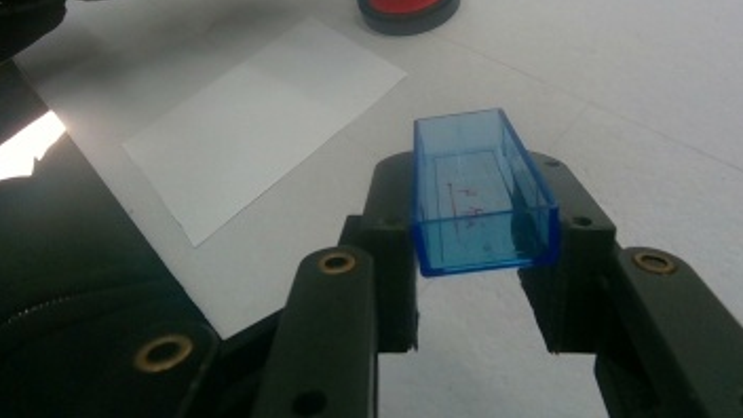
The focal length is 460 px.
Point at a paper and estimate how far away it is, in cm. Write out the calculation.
Location: (235, 138)
Edges: (158, 195), (365, 49)
Size in pixels = √((365 - 158)² + (195 - 49)²) = 253 px
Physical size ≈ 14.7 cm
Depth = focal length · physical size / size in pixels = 460 · 14.7 / 253 = 26.7 cm
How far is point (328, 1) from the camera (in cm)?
33.5
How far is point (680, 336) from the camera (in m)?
0.06
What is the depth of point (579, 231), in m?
0.07
